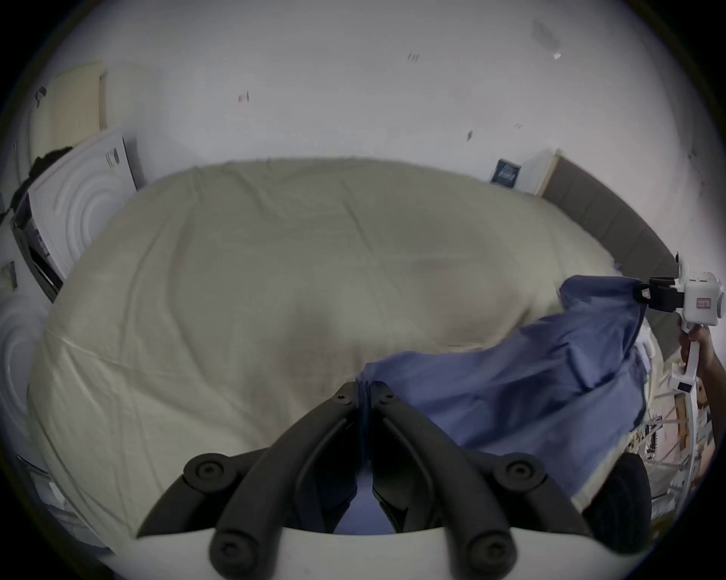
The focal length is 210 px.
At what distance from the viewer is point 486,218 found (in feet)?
1.85

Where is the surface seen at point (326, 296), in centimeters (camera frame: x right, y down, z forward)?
(-4.9, 0.8, 28.4)

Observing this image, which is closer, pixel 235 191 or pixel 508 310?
pixel 508 310

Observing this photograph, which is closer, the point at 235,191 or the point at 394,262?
the point at 394,262

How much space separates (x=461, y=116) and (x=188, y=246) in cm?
109.6

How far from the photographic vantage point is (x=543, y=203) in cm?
90.9

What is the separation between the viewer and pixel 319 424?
0.07m

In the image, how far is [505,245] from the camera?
463mm

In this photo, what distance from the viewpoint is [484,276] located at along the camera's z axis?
361 millimetres

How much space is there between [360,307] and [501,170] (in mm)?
1174

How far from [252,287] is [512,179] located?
1348mm

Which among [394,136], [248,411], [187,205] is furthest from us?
[394,136]

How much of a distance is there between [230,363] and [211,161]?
3.174 feet

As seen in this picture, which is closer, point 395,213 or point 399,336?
point 399,336

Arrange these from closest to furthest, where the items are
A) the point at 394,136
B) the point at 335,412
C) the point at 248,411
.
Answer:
the point at 335,412 < the point at 248,411 < the point at 394,136

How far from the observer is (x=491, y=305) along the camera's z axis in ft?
1.02

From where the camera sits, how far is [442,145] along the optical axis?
31.16 inches

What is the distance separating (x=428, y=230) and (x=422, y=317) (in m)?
0.24

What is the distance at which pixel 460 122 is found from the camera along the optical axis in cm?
70.5

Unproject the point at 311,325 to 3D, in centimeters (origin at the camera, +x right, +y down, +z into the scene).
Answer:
(-6.3, 4.2, 25.3)

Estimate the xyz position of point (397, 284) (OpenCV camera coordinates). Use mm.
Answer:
(52, -10, 317)

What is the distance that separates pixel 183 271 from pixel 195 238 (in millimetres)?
97

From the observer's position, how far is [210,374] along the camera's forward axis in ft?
0.62
